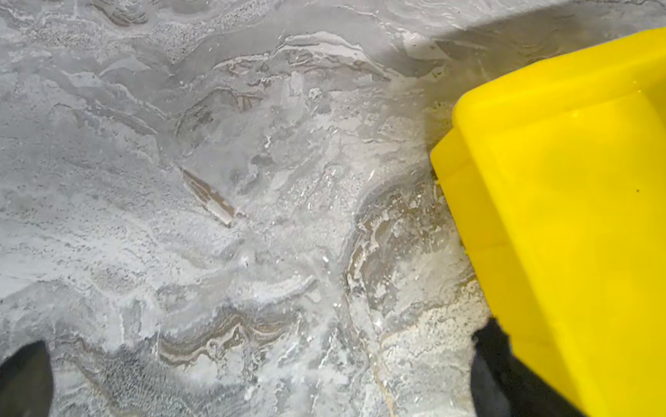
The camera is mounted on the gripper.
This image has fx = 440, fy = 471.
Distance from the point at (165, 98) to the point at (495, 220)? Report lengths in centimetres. Approx. 22.5 cm
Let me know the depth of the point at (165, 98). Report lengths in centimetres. Approx. 29.6 cm
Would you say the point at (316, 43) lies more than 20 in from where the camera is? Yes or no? No
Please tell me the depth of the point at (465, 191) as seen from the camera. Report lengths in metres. Approx. 0.269 m
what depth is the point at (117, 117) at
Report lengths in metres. Approx. 0.290 m
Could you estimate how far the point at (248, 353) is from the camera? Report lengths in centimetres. Approx. 27.8 cm
